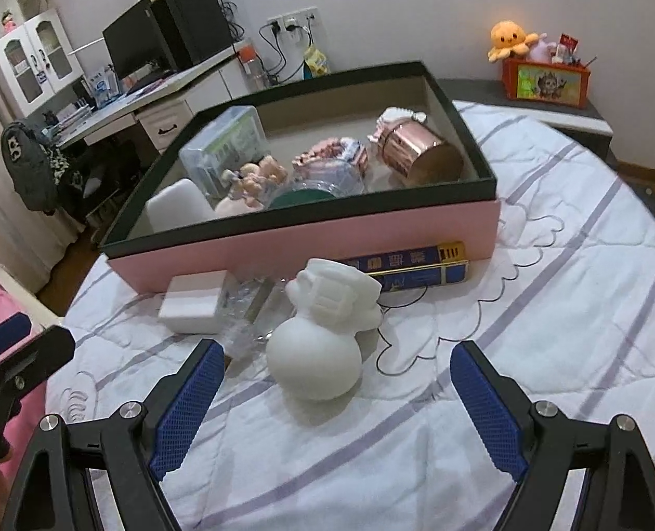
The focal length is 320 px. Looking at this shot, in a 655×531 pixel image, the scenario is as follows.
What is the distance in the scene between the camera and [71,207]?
1.41 m

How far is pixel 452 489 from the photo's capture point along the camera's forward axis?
10.7 centimetres

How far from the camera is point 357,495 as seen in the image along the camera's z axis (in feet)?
0.38

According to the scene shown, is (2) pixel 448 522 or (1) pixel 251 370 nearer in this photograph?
(2) pixel 448 522

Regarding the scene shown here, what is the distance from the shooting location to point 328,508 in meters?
0.12

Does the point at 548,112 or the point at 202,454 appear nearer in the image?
the point at 202,454

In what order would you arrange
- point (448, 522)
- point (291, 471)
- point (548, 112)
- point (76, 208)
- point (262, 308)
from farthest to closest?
point (76, 208) > point (548, 112) > point (262, 308) > point (291, 471) > point (448, 522)

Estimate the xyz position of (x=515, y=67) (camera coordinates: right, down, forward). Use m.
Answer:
(0.637, -0.672, 0.796)

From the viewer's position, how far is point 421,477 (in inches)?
4.53

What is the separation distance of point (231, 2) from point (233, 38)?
187mm

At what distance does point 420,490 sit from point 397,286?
113mm

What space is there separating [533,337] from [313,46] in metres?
1.39

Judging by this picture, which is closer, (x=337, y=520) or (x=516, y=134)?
(x=337, y=520)

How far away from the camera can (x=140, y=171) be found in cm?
167.2

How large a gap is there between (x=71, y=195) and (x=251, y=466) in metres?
1.93

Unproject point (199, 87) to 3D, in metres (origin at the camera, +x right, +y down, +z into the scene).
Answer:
(-0.492, -0.671, 1.015)

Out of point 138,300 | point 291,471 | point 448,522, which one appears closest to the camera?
point 448,522

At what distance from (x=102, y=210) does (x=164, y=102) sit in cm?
100.2

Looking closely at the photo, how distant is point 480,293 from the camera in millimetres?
166

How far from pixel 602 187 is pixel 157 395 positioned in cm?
30.7

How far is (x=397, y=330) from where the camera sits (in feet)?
0.55

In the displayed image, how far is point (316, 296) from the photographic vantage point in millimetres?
141

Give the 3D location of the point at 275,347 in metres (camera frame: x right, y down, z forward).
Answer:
(-0.025, 0.039, 0.146)
